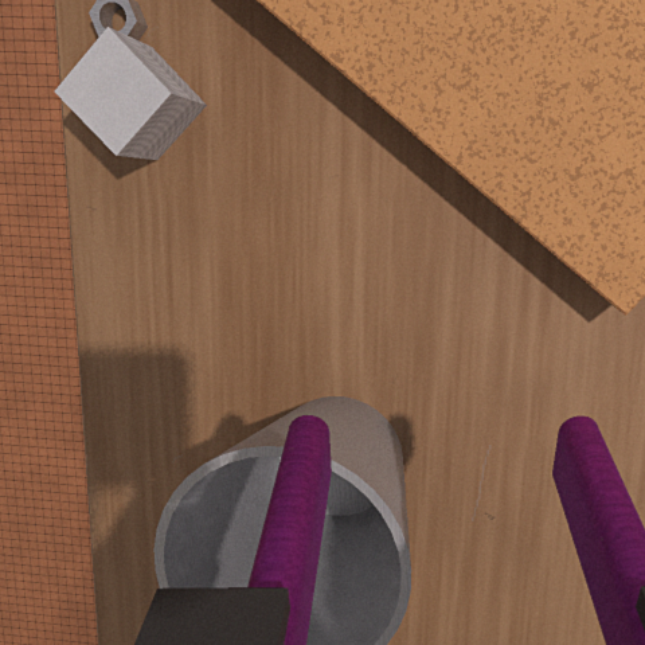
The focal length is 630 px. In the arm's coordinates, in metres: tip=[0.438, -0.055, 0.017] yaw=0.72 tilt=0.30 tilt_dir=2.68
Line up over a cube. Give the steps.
Cube: pixel (129, 97)
Going straight down, the gripper lands at: (457, 335)
Error right in the image ≈ -0.113 m
Error up in the image ≈ 0.086 m
Image right, in the arm's axes = (cos(yaw), sin(yaw)) = (cos(0.72), sin(0.72)) = (0.752, 0.659)
Image up, in the arm's axes = (-sin(yaw), cos(yaw)) = (-0.659, 0.752)
Move = error right × image right + error up × image up = -0.113 × (0.752, 0.659) + 0.086 × (-0.659, 0.752) = (-0.142, -0.010) m
Goal = tip + move = (0.438, -0.055) + (-0.142, -0.010) = (0.296, -0.065) m
Length of the move = √((-0.142)² + (-0.010)²) = 0.142 m
Lined up before moving (within 0.02 m)? 0.142 ≥ 0.02, so no
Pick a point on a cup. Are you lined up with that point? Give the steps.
Cup: pixel (354, 532)
Going straight down, the gripper lands at: (457, 335)
Error right in the image ≈ -0.039 m
Error up in the image ≈ -0.080 m
Image right, in the arm's axes = (cos(yaw), sin(yaw)) = (cos(0.72), sin(0.72)) = (0.752, 0.659)
Image up, in the arm's axes = (-sin(yaw), cos(yaw)) = (-0.659, 0.752)
Move = error right × image right + error up × image up = -0.039 × (0.752, 0.659) + (-0.080) × (-0.659, 0.752) = (0.023, -0.086) m
Goal = tip + move = (0.438, -0.055) + (0.023, -0.086) = (0.461, -0.141) m
Length of the move = √(0.023² + (-0.086)²) = 0.089 m
Lined up (within 0.02 m)? 0.089 ≥ 0.02, so no
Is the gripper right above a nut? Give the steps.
Nut: pixel (108, 11)
Going straight down, the gripper lands at: (457, 335)
Error right in the image ≈ -0.133 m
Error up in the image ≈ 0.121 m
Image right, in the arm's axes = (cos(yaw), sin(yaw)) = (cos(0.72), sin(0.72)) = (0.752, 0.659)
Image up, in the arm's axes = (-sin(yaw), cos(yaw)) = (-0.659, 0.752)
Move = error right × image right + error up × image up = -0.133 × (0.752, 0.659) + 0.121 × (-0.659, 0.752) = (-0.180, 0.003) m
Goal = tip + move = (0.438, -0.055) + (-0.180, 0.003) = (0.258, -0.052) m
Length of the move = √((-0.180)² + 0.003²) = 0.180 m
Lined up (within 0.02 m)? 0.180 ≥ 0.02, so no
